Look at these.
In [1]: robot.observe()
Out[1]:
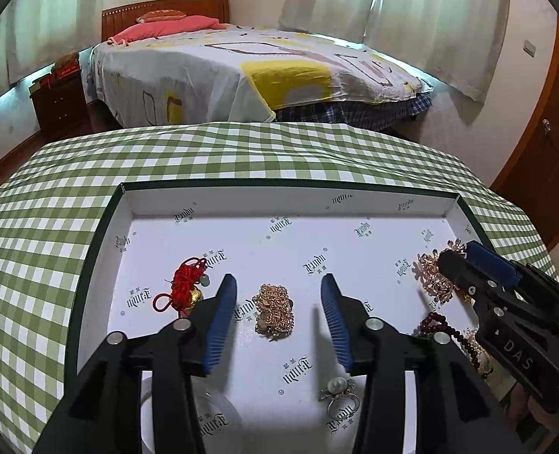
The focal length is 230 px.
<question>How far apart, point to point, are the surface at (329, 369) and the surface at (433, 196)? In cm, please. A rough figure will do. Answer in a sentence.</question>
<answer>The distance of the surface at (329, 369) from the surface at (433, 196) is about 19 centimetres.</answer>
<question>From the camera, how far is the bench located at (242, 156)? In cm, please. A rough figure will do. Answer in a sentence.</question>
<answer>The distance between the lens and the bench located at (242, 156) is 23 centimetres.</answer>
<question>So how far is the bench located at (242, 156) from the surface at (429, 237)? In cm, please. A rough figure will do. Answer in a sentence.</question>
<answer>Going straight from the bench located at (242, 156) to the surface at (429, 237) covers 21 centimetres.</answer>
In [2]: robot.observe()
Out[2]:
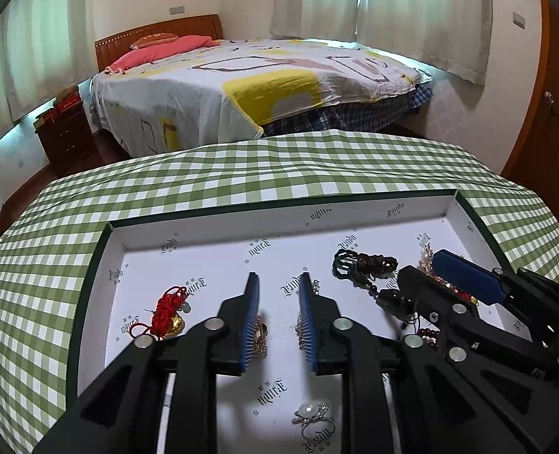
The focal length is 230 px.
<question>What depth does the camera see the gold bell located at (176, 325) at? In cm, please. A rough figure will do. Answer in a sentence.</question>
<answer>The camera is separated from the gold bell located at (176, 325) by 13 centimetres.</answer>
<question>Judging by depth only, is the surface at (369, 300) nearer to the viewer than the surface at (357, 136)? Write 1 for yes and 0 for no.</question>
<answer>1</answer>
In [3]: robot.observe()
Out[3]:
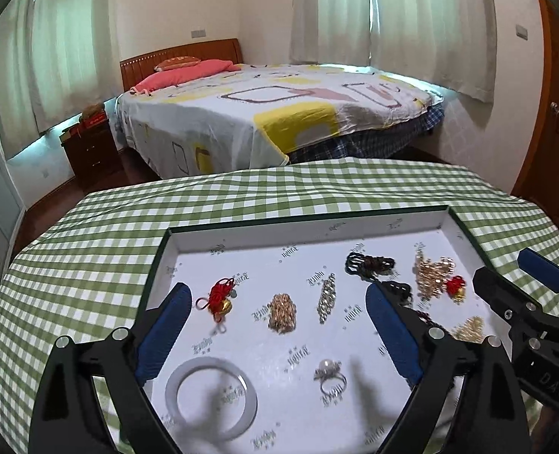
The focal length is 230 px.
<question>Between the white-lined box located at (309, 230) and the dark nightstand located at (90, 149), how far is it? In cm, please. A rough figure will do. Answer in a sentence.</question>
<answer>The dark nightstand located at (90, 149) and the white-lined box located at (309, 230) are 200 centimetres apart.</answer>
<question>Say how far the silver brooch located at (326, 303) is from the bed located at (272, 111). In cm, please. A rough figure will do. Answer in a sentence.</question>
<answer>From the silver brooch located at (326, 303) to the bed located at (272, 111) it is 38 centimetres.</answer>
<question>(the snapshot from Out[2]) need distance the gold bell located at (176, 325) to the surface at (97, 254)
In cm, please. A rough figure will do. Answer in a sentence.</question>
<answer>The gold bell located at (176, 325) and the surface at (97, 254) are 8 centimetres apart.</answer>
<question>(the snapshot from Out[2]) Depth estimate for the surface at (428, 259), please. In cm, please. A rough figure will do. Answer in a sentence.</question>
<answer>The distance from the camera to the surface at (428, 259) is 15 centimetres.</answer>
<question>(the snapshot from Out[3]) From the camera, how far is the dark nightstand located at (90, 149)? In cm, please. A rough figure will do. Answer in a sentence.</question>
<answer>The distance from the camera to the dark nightstand located at (90, 149) comes out to 134 centimetres.</answer>
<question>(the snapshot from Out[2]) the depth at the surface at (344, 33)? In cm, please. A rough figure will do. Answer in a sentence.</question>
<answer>The distance from the camera to the surface at (344, 33) comes out to 114 centimetres.</answer>
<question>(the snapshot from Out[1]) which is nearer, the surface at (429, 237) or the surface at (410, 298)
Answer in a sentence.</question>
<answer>Of the surface at (429, 237) and the surface at (410, 298), the camera is closer to the surface at (410, 298).</answer>
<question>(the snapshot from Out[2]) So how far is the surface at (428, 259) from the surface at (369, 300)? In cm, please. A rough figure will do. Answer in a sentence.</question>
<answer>The real-world distance between the surface at (428, 259) and the surface at (369, 300) is approximately 6 centimetres.</answer>
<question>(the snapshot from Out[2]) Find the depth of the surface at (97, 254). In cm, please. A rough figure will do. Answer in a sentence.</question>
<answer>From where the picture was taken, the surface at (97, 254) is about 14 centimetres away.</answer>
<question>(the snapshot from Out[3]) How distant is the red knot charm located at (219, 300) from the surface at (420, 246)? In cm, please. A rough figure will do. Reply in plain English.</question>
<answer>Straight-line distance, the surface at (420, 246) to the red knot charm located at (219, 300): 22 centimetres.</answer>
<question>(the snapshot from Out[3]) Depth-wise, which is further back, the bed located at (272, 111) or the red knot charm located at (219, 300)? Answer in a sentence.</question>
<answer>As for the bed located at (272, 111) and the red knot charm located at (219, 300), the farther away is the bed.</answer>
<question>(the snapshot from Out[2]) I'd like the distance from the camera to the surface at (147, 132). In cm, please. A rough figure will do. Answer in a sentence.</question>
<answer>The camera depth at the surface at (147, 132) is 58 centimetres.</answer>
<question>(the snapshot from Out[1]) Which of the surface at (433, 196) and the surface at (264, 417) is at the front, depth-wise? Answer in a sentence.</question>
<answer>Between the surface at (433, 196) and the surface at (264, 417), the one more in the foreground is the surface at (264, 417).</answer>
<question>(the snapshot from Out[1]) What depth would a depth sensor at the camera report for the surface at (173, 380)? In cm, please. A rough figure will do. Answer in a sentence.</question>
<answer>Measured from the camera, the surface at (173, 380) is 5 centimetres away.</answer>
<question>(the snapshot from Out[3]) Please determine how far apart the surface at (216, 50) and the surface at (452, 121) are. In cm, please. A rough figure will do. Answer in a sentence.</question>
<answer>The distance separating the surface at (216, 50) and the surface at (452, 121) is roughly 237 centimetres.</answer>
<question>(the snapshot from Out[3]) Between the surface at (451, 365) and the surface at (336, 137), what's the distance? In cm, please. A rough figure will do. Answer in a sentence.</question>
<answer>The real-world distance between the surface at (451, 365) and the surface at (336, 137) is approximately 53 centimetres.</answer>
